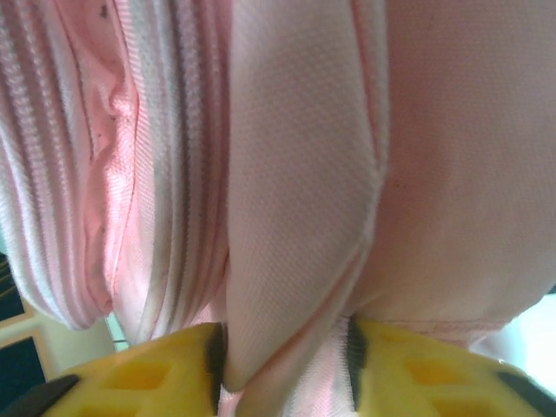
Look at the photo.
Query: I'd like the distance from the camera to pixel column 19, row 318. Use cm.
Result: 60.8 centimetres
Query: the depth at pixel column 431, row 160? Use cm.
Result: 8.8 centimetres
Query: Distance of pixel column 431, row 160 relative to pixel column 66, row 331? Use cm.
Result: 74.2 centimetres
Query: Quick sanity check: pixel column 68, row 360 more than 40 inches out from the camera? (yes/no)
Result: no
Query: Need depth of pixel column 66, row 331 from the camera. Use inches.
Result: 25.1 inches
